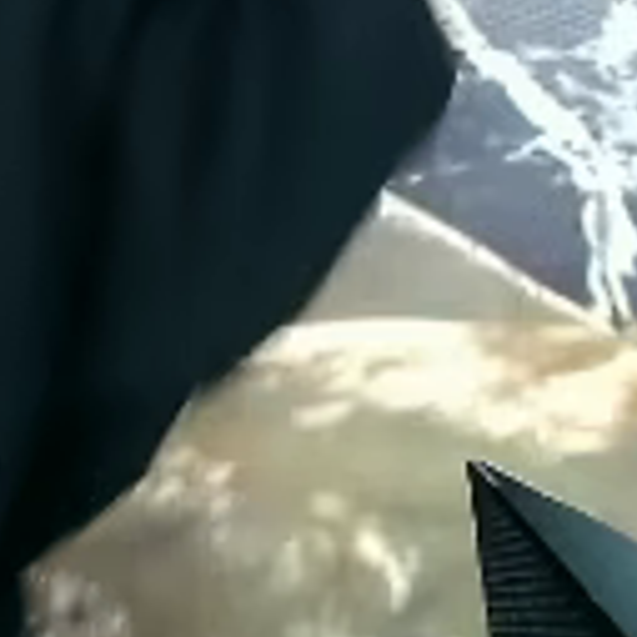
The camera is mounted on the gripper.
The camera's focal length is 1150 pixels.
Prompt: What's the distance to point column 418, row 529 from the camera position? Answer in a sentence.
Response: Measured from the camera, point column 418, row 529 is 27.2 cm away.

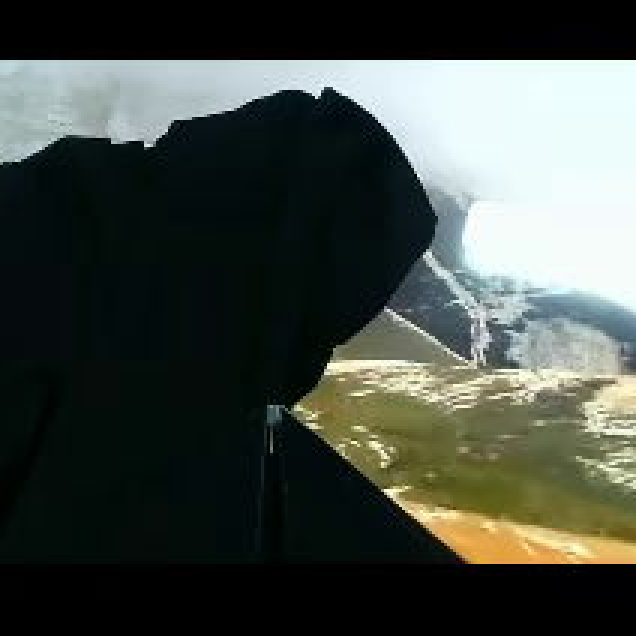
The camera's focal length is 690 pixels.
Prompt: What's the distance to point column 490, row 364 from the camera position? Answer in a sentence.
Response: Measured from the camera, point column 490, row 364 is 46.4 cm away.

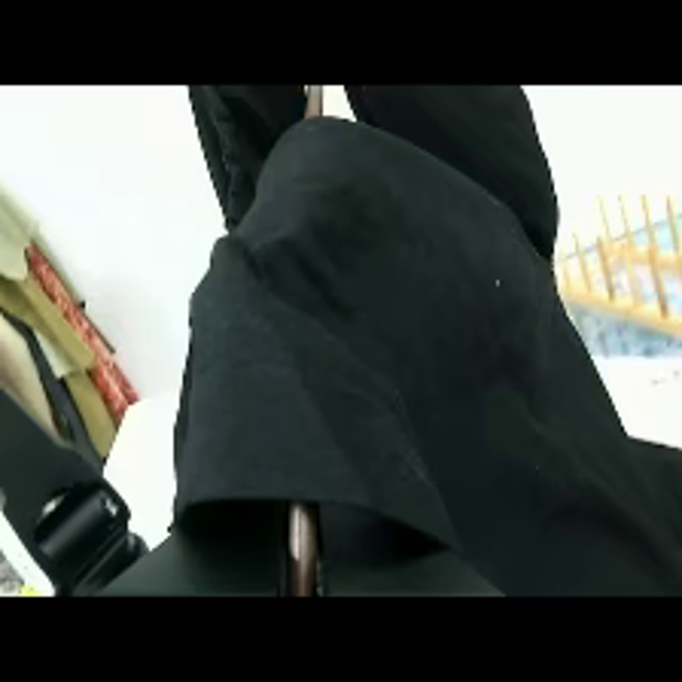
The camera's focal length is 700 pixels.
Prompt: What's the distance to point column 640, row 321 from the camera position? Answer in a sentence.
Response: Measured from the camera, point column 640, row 321 is 81.8 cm away.

